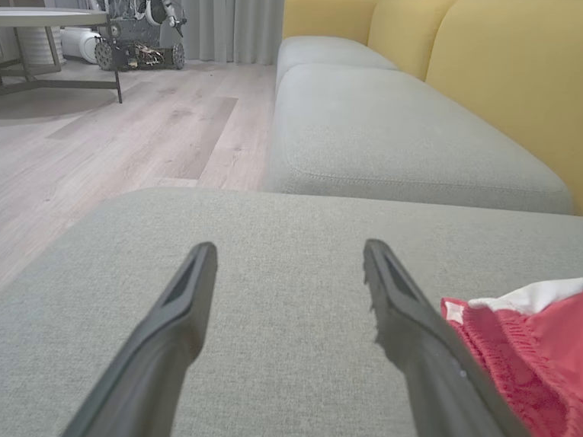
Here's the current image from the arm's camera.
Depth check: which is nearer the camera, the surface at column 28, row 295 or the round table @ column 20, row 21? The surface at column 28, row 295
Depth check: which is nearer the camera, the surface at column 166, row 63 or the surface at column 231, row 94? The surface at column 231, row 94
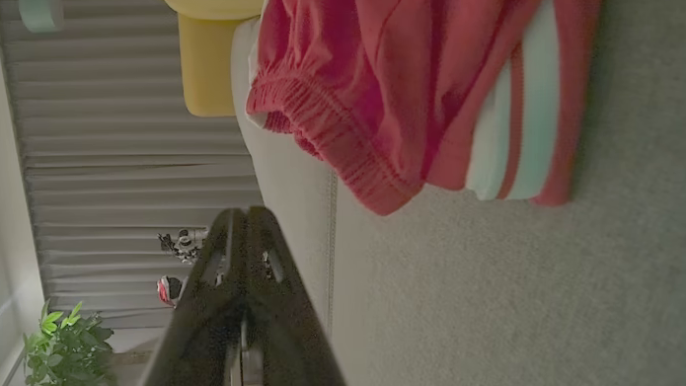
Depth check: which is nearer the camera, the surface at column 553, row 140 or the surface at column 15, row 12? The surface at column 553, row 140
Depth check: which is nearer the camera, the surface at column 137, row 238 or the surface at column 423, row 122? The surface at column 423, row 122
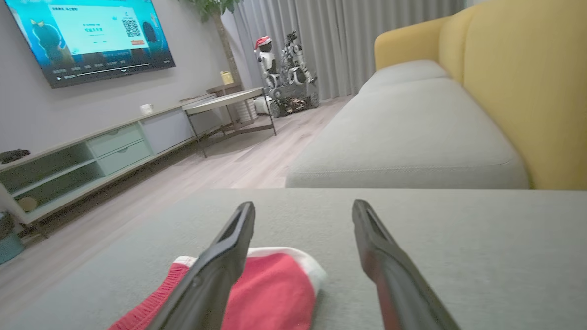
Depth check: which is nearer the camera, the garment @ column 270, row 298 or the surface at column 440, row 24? The garment @ column 270, row 298
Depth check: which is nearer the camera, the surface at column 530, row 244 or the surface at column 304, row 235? The surface at column 530, row 244
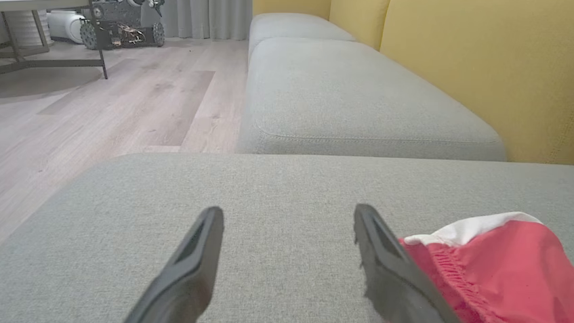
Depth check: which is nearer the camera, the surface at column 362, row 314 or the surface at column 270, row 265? The surface at column 362, row 314
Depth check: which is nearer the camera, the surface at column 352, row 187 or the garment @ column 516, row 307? The garment @ column 516, row 307
